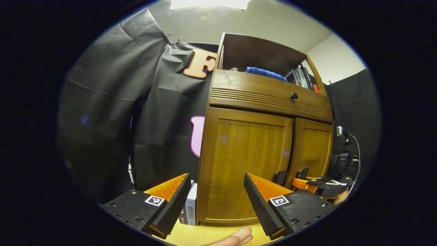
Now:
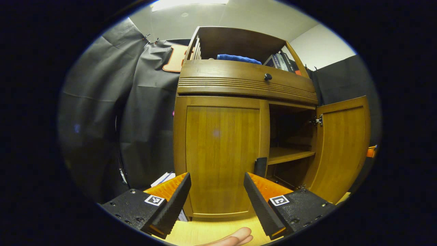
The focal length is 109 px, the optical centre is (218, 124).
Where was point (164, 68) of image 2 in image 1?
[185, 72]
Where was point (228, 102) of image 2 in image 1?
[258, 118]
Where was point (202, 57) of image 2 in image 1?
[224, 65]
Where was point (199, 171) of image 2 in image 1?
[223, 181]
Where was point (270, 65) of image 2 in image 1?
[291, 79]
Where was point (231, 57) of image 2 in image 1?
[260, 72]
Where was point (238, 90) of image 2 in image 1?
[267, 107]
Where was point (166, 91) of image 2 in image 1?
[186, 96]
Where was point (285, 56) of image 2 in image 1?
[305, 71]
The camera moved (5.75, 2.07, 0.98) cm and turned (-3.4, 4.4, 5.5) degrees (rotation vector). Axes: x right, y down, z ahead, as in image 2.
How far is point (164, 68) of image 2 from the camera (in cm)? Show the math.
Same point in image 1: (185, 72)
Lens distortion: too large to triangulate
Depth ≈ 57.1 cm
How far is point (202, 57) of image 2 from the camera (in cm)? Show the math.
Same point in image 1: (224, 65)
Lens distortion: too large to triangulate
Depth ≈ 66.1 cm
